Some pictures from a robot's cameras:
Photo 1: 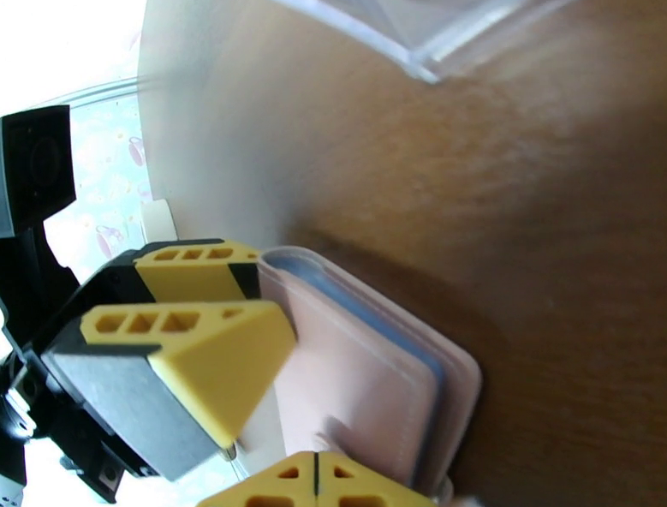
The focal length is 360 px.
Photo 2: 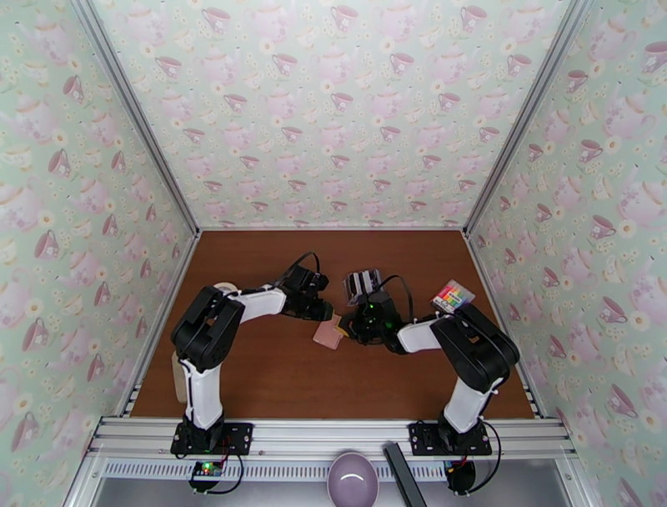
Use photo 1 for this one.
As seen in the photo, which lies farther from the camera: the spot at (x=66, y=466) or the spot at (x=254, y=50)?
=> Of the spot at (x=66, y=466) and the spot at (x=254, y=50), the more remote from the camera is the spot at (x=254, y=50).
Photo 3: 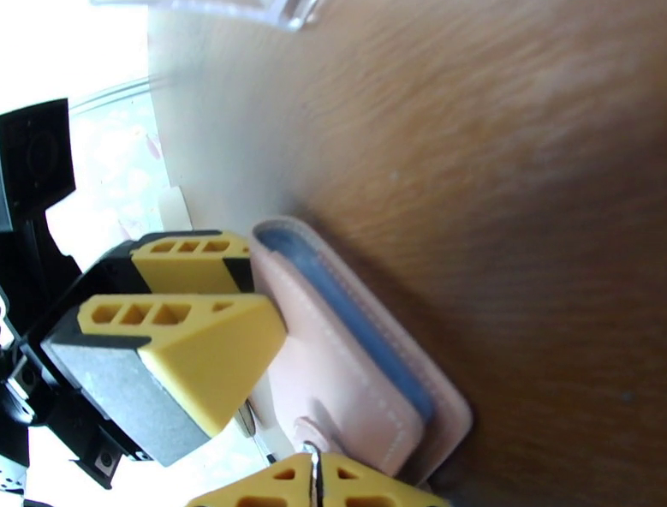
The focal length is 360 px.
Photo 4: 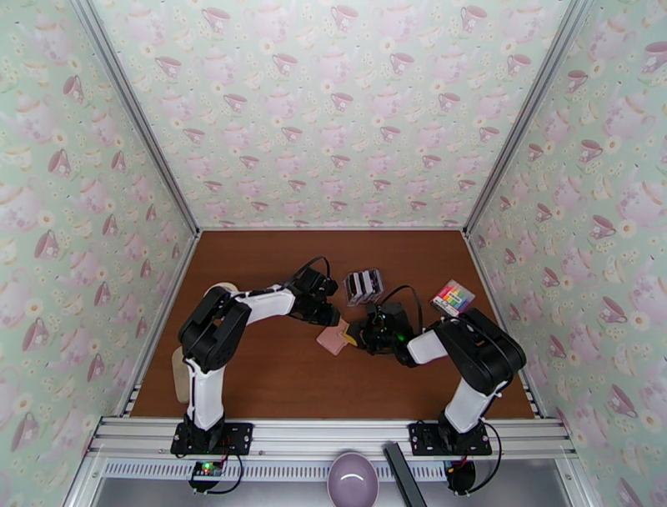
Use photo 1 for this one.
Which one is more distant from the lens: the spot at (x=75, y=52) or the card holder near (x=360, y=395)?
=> Between the spot at (x=75, y=52) and the card holder near (x=360, y=395), the object deeper in the scene is the spot at (x=75, y=52).
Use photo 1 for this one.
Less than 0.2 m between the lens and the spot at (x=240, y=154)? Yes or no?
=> yes
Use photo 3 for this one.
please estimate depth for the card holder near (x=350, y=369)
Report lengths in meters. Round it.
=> Relative to the camera, the card holder near (x=350, y=369) sits at a depth of 0.08 m.
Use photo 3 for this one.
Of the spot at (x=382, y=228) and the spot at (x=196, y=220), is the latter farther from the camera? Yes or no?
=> yes
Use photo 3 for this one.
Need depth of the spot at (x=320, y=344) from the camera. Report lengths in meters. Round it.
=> Measured from the camera, the spot at (x=320, y=344) is 0.09 m away.
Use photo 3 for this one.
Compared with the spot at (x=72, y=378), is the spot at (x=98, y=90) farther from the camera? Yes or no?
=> yes
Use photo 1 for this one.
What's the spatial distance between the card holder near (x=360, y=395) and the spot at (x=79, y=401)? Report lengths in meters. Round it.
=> A string stretched from the card holder near (x=360, y=395) to the spot at (x=79, y=401) would measure 0.09 m.
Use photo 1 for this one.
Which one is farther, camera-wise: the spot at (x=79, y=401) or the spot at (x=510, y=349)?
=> Of the spot at (x=79, y=401) and the spot at (x=510, y=349), the camera is farther from the spot at (x=79, y=401).
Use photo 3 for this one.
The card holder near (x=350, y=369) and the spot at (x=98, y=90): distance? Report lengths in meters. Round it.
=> Between the card holder near (x=350, y=369) and the spot at (x=98, y=90), the distance is 0.78 m.
